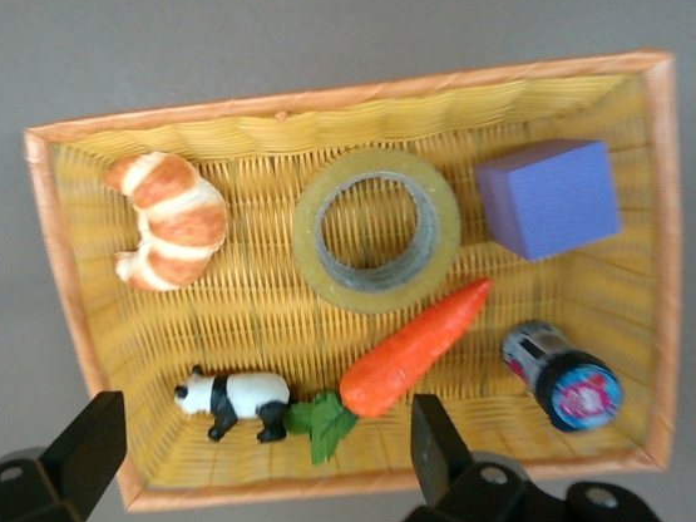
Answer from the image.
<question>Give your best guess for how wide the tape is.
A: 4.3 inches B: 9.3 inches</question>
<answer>A</answer>
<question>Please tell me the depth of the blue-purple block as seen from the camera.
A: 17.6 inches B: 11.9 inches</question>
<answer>B</answer>
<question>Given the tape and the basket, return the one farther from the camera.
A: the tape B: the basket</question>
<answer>B</answer>
